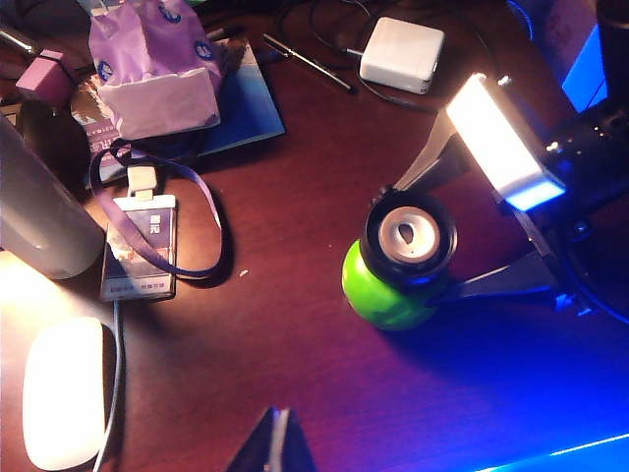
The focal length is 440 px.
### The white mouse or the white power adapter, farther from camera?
I think the white power adapter.

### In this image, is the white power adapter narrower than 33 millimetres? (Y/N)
N.

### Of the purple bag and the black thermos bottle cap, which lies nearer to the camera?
The black thermos bottle cap is in front.

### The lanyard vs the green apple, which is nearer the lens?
The nearer one is the green apple.

